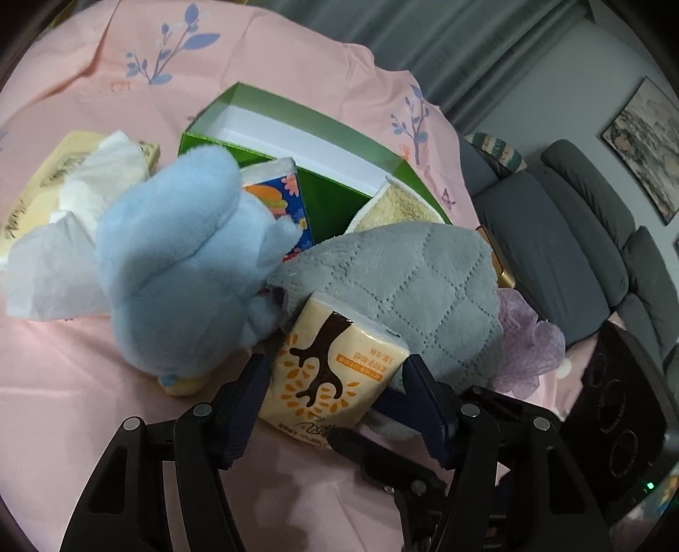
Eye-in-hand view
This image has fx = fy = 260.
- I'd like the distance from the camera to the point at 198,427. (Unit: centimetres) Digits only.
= 6.3
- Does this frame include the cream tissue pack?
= yes
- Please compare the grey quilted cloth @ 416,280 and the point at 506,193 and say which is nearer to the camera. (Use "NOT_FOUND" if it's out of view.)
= grey quilted cloth @ 416,280
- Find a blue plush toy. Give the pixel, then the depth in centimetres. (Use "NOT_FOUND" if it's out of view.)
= 178,271, 8.2 cm
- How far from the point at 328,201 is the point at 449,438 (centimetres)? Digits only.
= 16.0
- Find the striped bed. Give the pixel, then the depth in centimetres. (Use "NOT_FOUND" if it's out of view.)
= NOT_FOUND
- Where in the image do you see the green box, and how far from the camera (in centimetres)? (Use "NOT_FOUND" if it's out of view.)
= 322,161, 34.2 cm
